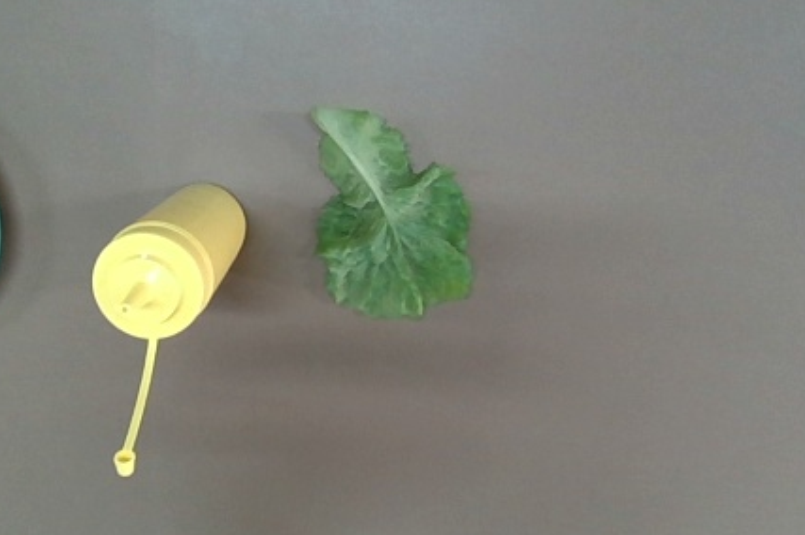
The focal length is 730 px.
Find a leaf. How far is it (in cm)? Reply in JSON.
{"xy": [393, 225], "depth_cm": 53.6}
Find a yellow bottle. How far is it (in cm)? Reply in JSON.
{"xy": [159, 272], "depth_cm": 38.9}
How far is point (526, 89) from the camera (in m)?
0.519
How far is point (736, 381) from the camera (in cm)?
58.9
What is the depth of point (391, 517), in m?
0.635
